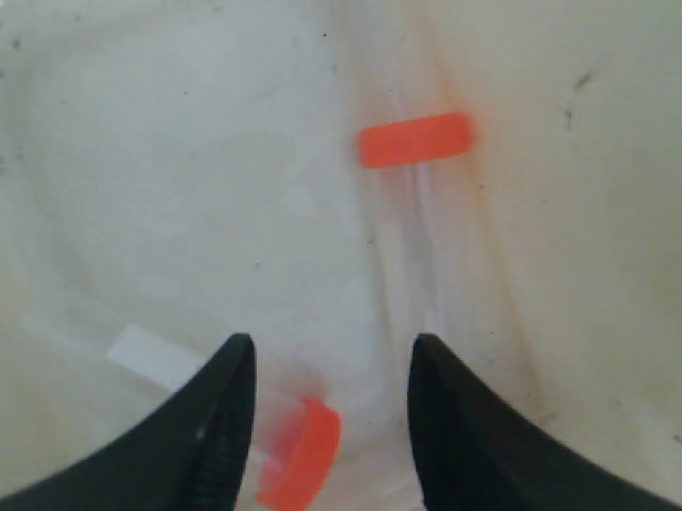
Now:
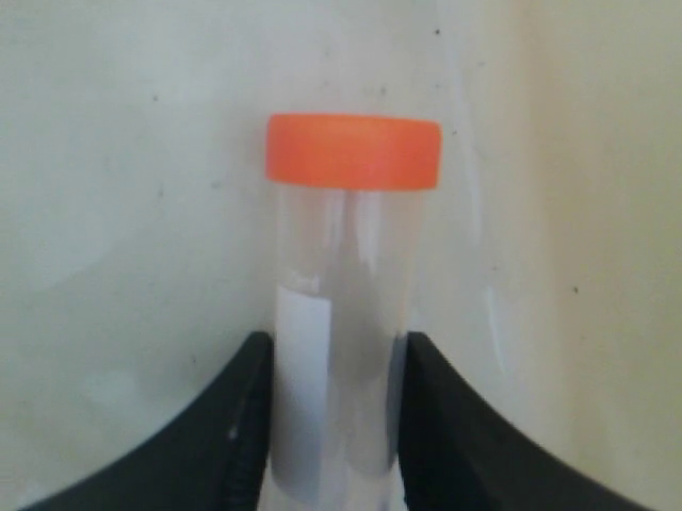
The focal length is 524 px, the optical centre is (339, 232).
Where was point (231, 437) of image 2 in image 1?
on the gripper
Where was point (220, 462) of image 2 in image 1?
on the gripper
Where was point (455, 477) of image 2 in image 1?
on the gripper
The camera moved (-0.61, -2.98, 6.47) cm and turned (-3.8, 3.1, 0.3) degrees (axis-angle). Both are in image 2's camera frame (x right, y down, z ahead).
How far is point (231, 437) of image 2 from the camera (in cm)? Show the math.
Match in image 1: it moves with the camera, so can't triangulate
Depth ~ 7.7 cm
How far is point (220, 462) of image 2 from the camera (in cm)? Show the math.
Match in image 1: it moves with the camera, so can't triangulate
Depth ~ 7.0 cm
